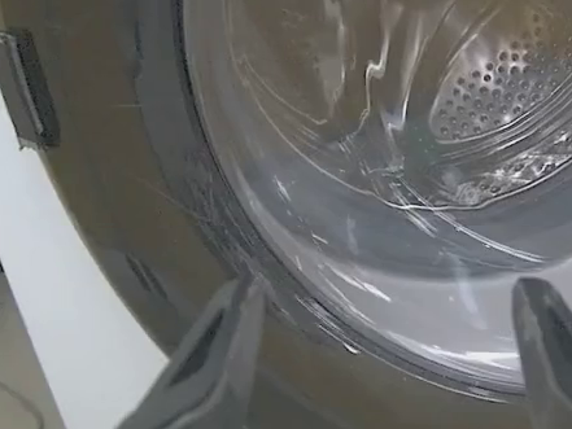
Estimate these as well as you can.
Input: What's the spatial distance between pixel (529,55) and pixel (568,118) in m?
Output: 0.051
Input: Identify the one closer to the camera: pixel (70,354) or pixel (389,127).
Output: pixel (389,127)
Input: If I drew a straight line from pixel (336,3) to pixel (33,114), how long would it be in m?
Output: 0.177
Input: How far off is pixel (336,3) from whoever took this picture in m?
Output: 0.382
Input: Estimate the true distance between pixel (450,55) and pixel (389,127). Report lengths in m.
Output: 0.061
